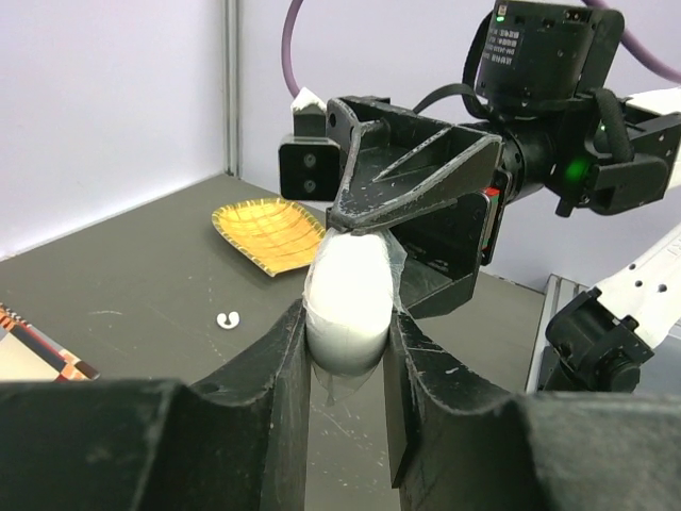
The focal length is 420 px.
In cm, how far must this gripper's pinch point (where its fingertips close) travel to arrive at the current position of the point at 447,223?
7.9

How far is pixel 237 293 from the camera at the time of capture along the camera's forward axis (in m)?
0.60

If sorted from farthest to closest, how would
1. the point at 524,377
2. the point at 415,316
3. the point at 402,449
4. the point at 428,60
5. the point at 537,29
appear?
the point at 428,60 → the point at 524,377 → the point at 537,29 → the point at 415,316 → the point at 402,449

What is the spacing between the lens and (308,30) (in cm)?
76.6

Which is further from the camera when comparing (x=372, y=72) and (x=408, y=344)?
(x=372, y=72)

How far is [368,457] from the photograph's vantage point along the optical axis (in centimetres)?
41.5

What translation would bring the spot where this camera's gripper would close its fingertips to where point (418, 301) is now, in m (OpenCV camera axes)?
(0.030, 0.000, 0.026)

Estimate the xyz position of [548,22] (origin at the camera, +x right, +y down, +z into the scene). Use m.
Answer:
(0.103, -0.119, 0.210)

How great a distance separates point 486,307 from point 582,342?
0.24 m

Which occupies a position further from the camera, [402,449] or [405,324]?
[405,324]

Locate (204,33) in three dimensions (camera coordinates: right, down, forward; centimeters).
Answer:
(-27.3, -43.0, 79.6)

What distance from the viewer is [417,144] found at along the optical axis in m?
0.19

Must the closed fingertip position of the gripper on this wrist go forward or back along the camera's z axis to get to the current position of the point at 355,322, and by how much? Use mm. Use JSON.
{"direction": "back", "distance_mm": 36}

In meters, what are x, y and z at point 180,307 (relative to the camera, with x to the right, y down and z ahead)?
(-0.223, 0.069, 0.558)

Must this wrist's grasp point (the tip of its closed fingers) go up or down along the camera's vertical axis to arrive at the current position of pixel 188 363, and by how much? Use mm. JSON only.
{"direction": "down", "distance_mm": 106}

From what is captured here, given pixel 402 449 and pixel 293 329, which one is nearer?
pixel 402 449

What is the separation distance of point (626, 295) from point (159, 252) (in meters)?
0.62

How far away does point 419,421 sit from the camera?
0.206 feet

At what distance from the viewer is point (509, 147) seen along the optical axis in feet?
0.77

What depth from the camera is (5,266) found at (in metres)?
0.58

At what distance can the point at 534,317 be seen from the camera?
64.4cm

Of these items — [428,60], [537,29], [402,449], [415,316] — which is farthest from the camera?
[428,60]

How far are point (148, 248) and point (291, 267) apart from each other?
23.8 cm

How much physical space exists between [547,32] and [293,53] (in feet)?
2.24

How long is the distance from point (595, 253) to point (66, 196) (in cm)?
88.5

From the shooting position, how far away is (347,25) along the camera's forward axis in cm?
72.8

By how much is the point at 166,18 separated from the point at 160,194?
31.9 centimetres
